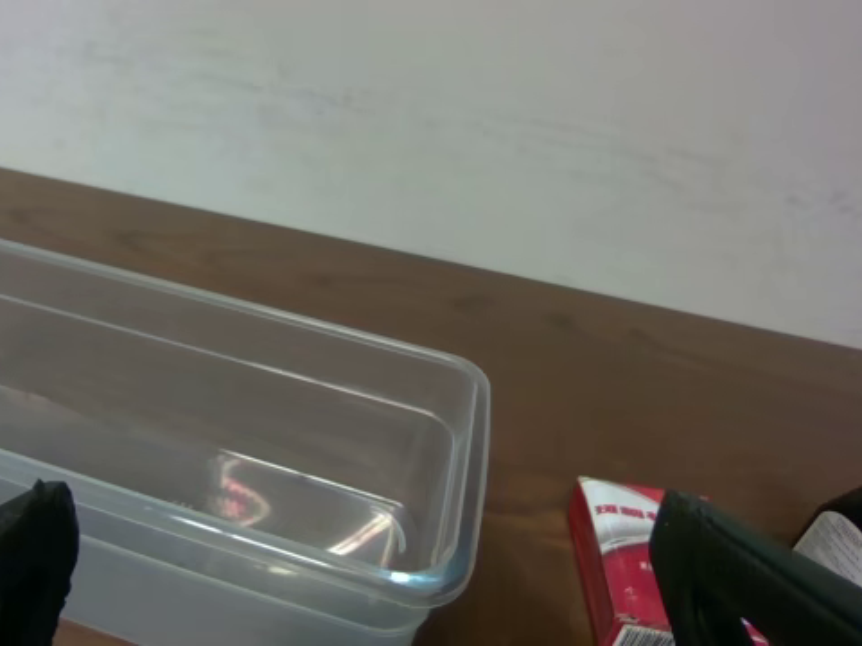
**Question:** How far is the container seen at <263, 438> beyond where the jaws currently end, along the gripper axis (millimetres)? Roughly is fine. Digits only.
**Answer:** 211

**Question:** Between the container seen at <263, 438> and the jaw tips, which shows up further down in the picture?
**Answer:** the jaw tips

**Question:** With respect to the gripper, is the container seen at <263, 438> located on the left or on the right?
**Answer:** left

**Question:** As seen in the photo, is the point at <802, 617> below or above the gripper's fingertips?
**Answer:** below

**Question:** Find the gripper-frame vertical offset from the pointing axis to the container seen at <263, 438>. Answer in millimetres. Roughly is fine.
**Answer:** 135 down

